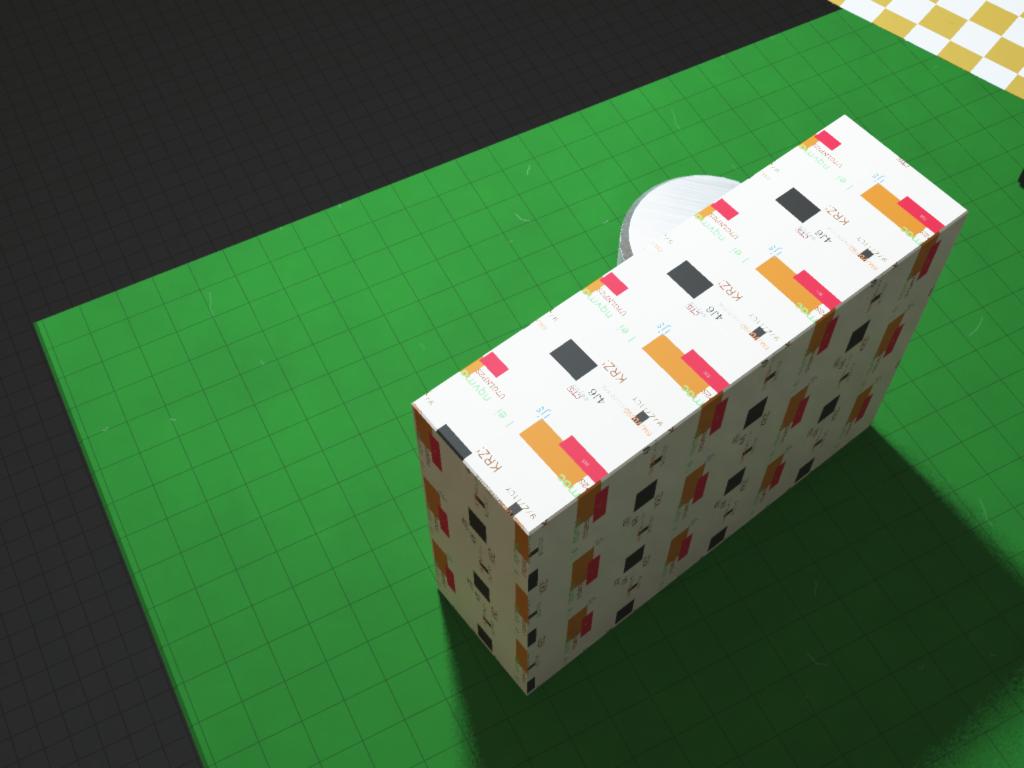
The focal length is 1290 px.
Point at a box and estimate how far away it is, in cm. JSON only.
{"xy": [676, 396], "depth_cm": 43.4}
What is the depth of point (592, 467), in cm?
42.0
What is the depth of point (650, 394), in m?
0.434
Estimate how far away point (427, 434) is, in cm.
43.9
